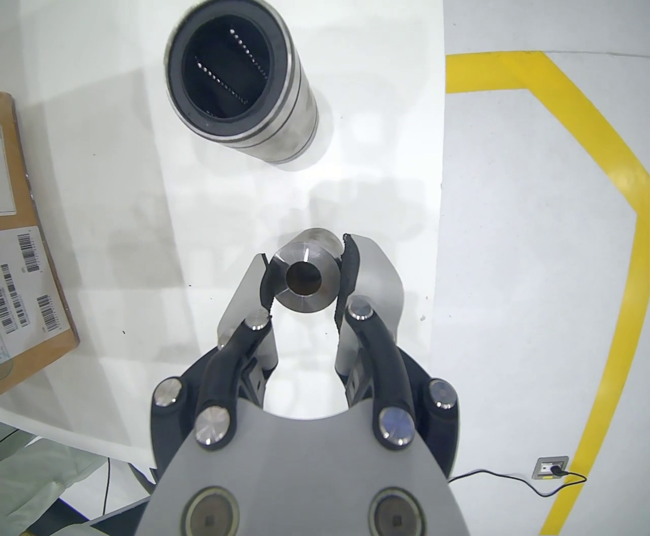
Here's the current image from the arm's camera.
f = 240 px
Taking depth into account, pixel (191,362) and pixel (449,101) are 81.0 cm apart.
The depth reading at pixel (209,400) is 6.3 cm.
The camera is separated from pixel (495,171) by 63.1 cm.
